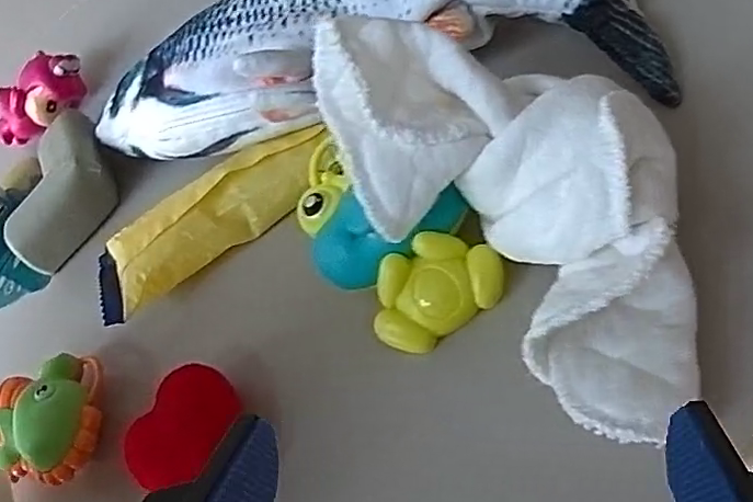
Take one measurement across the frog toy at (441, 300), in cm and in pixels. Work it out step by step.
Physical span ~ 2.7 cm
Opposite edges: (410, 256), (460, 327)
Span in pixels = sqrt((460 - 410)**2 + (327 - 256)**2) = 87 px
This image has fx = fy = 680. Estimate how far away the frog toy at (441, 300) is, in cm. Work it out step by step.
Distance = focal length * physical span / span in pixels = 680 * 2.7 / 87 = 21.1 cm
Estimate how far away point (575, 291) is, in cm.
18.0
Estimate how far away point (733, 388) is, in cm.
18.5
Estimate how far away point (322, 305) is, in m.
0.233
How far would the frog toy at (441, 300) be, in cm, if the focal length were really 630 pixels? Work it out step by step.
Distance = focal length * physical span / span in pixels = 630 * 2.7 / 87 = 19.6 cm
